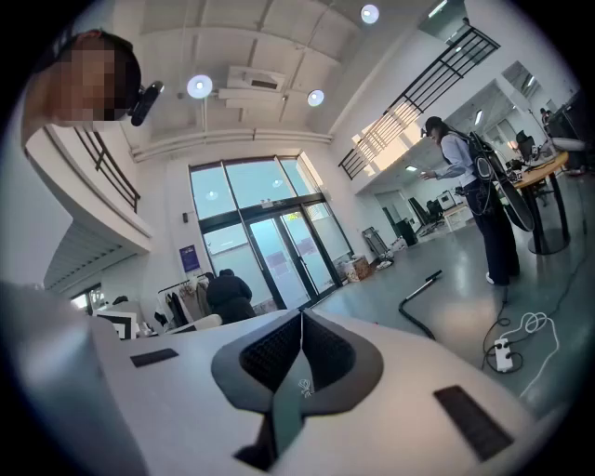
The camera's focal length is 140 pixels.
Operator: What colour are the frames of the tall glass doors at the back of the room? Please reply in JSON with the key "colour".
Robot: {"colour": "black"}
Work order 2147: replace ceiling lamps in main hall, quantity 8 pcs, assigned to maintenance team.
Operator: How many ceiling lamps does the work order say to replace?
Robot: The work order says to replace 8 ceiling lamps.
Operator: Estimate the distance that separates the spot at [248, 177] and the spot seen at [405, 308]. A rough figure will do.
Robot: 14 ft
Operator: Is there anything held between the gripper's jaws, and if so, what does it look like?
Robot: No, nothing
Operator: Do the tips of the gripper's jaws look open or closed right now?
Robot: Closed at the tips
